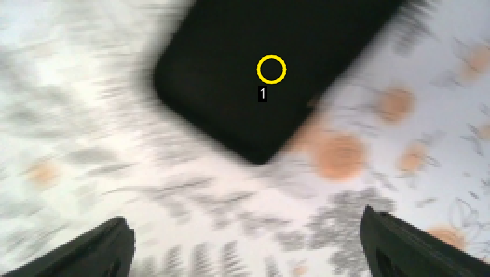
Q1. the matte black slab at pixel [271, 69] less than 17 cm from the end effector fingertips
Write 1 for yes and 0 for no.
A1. 1

